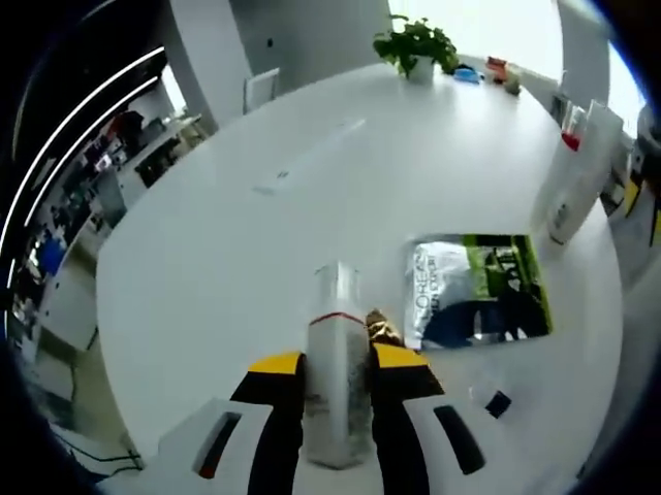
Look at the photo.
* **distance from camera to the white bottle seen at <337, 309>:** 0.111 meters.
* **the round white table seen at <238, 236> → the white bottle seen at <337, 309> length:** 0.215 meters.
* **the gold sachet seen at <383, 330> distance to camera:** 0.170 meters.
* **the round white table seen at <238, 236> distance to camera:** 0.274 meters.
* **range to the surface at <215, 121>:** 1.964 meters.
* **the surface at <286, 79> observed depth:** 2.390 meters.
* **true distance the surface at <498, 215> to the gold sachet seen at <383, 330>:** 0.200 meters.
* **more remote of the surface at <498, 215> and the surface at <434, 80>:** The surface at <434, 80>.
